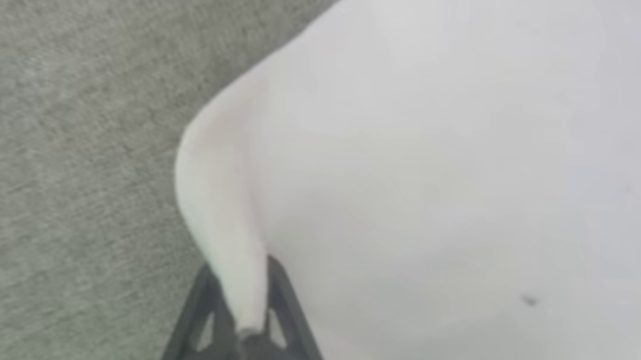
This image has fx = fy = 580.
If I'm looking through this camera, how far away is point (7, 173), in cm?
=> 11.2
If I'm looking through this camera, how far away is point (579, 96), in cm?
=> 11.5
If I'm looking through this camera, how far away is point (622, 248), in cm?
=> 11.6
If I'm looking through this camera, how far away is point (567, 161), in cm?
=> 11.5
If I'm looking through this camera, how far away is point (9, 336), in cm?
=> 11.2
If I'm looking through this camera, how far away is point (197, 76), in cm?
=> 11.3
